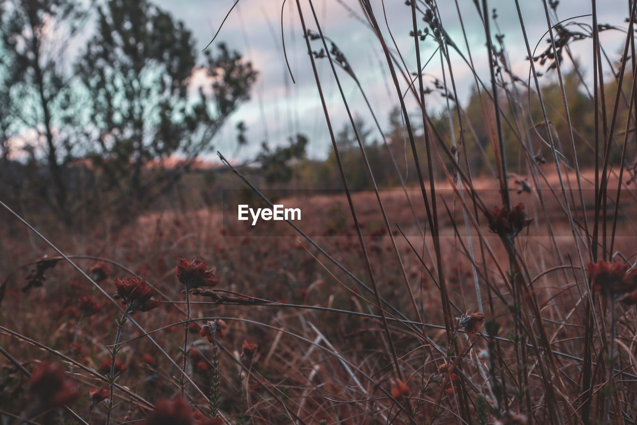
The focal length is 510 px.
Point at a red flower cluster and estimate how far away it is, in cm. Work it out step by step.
Position in the image: (177, 415)
Edge pixels: (148, 413), (220, 419)
Apparent size = √((220 − 148)² + (419 − 413)²) = 72 px
Real size ≈ 4.0 cm
Depth = focal length × real size ÷ apparent size = 510 × 4.0 ÷ 72 = 28.3 cm
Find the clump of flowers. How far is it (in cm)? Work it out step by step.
Position in the image: (52, 386)
Edge pixels: (38, 365), (63, 404)
Apparent size = √((63 − 38)² + (404 − 365)²) = 46 px
Real size ≈ 2.5 cm
Depth = focal length × real size ÷ apparent size = 510 × 2.5 ÷ 46 = 27.7 cm
